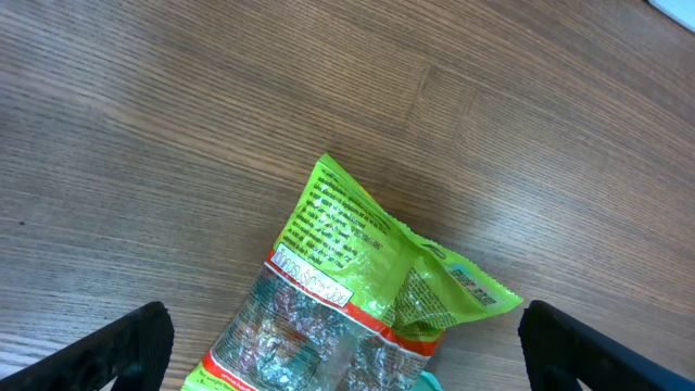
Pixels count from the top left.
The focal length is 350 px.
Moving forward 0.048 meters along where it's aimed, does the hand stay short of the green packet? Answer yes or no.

yes

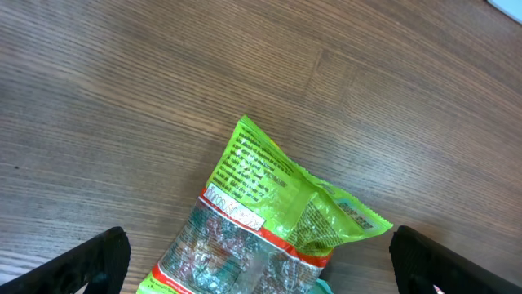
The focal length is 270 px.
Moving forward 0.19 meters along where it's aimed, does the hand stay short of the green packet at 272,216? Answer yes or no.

no

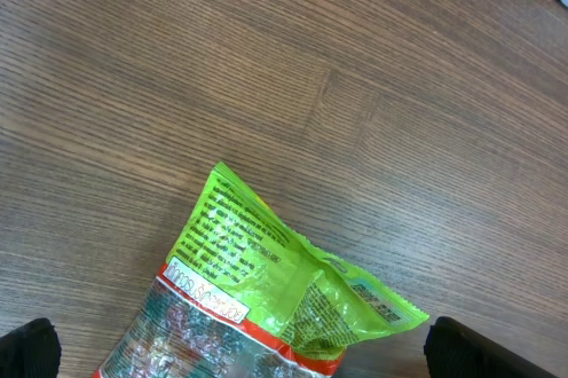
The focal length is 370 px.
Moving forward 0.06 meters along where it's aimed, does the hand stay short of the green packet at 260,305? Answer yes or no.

yes

